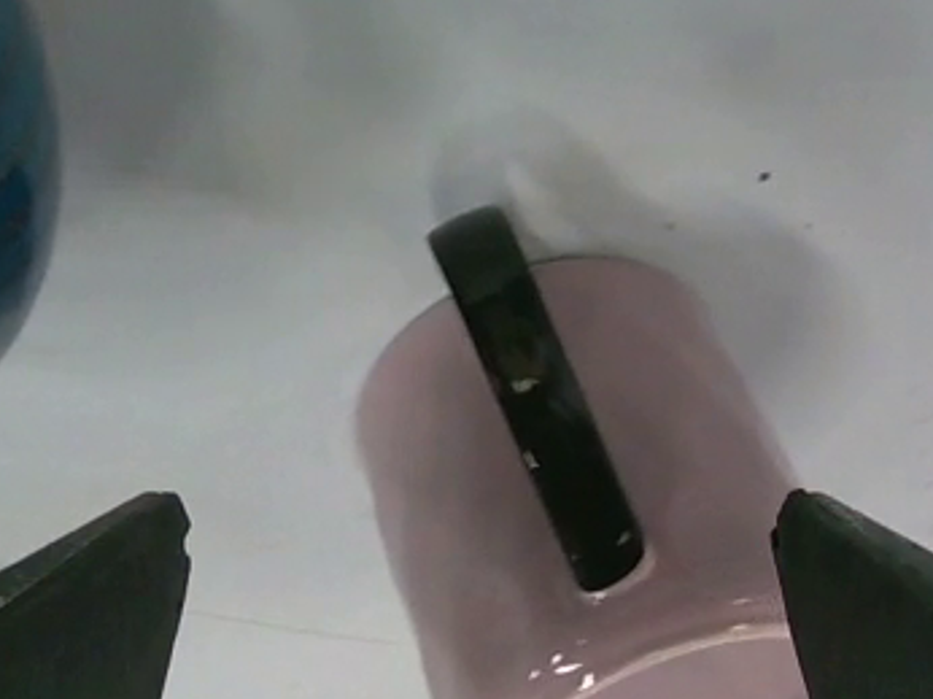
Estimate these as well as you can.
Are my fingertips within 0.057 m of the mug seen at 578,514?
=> Yes
